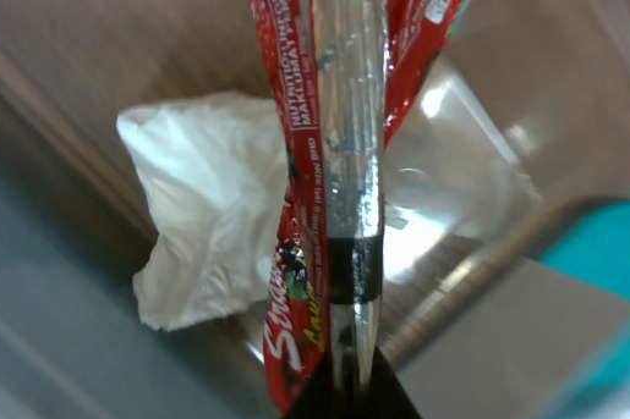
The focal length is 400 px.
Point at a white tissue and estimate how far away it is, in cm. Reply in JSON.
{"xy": [204, 145], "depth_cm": 15.0}
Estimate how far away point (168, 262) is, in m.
0.161
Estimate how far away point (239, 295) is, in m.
0.166
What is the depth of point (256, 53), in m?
0.177
